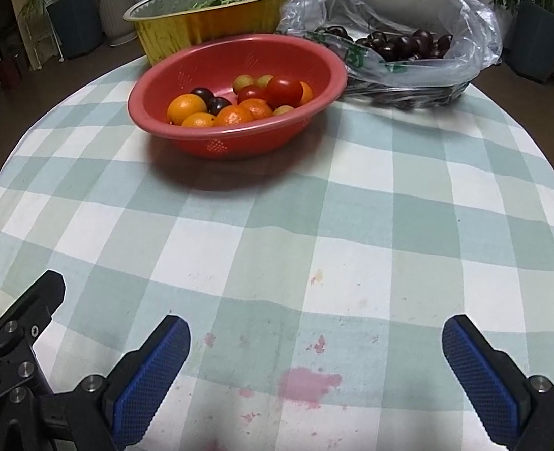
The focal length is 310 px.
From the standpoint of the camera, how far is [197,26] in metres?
0.291

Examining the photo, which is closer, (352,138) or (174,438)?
(174,438)

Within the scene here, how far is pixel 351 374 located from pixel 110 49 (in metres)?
2.525

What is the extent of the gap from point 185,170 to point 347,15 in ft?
1.026

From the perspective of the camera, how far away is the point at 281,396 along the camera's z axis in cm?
15.3

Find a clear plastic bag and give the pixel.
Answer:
[395, 13]

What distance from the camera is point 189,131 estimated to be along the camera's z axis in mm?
199

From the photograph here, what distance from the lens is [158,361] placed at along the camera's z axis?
0.088 m

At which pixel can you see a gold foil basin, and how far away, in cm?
[207,11], 27.4 cm

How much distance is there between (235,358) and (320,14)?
0.403 m

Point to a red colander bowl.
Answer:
(233,143)

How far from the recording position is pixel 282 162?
259mm

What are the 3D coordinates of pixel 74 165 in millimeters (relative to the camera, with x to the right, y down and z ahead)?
(-221, -64, 282)

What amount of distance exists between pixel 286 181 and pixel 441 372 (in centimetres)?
17.8

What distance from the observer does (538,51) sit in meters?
1.186

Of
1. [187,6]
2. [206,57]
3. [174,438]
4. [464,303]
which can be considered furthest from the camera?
[187,6]

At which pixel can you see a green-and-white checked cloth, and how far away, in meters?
(339, 232), 0.214 meters

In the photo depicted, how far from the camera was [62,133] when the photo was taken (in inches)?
12.80

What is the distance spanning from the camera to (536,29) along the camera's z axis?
1.066 m

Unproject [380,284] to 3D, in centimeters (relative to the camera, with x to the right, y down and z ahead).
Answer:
(6.6, 3.8, 18.9)

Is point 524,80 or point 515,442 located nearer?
point 515,442
